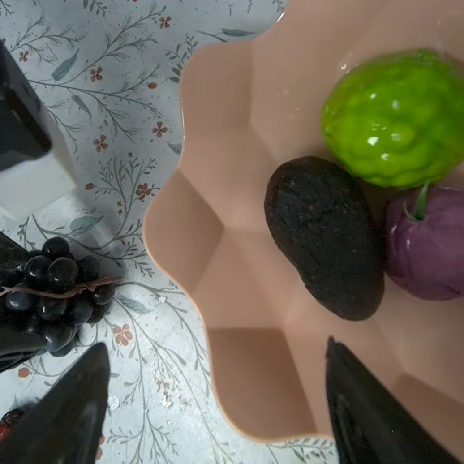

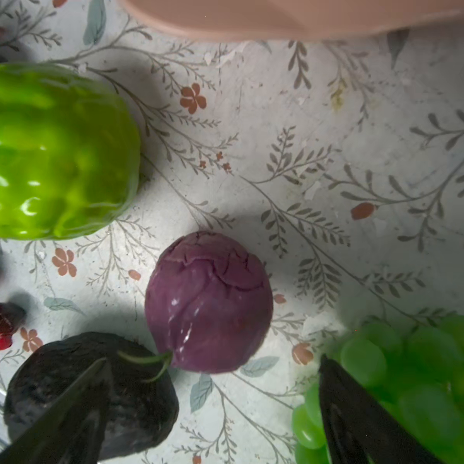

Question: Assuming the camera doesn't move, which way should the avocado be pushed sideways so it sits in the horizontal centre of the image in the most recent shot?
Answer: right

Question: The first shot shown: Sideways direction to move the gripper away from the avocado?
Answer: left

